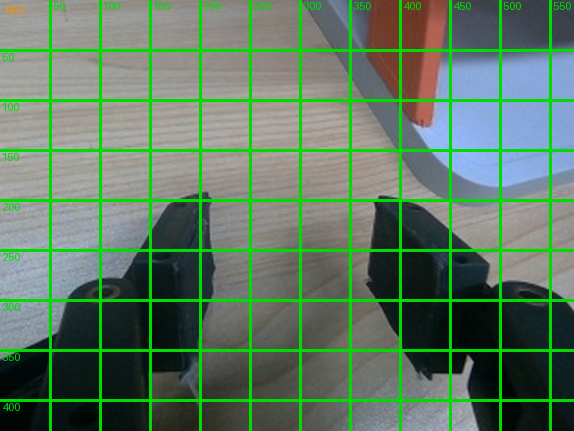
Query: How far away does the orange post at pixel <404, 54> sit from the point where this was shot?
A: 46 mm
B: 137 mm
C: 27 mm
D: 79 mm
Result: B
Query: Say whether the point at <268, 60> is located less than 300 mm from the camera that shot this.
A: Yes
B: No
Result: A
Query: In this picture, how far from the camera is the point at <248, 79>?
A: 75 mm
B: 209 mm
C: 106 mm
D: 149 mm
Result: D
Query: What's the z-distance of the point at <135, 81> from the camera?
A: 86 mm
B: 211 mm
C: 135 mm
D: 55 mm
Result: C
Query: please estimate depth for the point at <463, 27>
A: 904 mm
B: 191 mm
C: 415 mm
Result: B
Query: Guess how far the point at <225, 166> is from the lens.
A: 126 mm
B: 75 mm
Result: A
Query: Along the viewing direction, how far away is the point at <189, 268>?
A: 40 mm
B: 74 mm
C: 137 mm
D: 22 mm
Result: B
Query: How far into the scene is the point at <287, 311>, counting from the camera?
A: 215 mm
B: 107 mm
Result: B
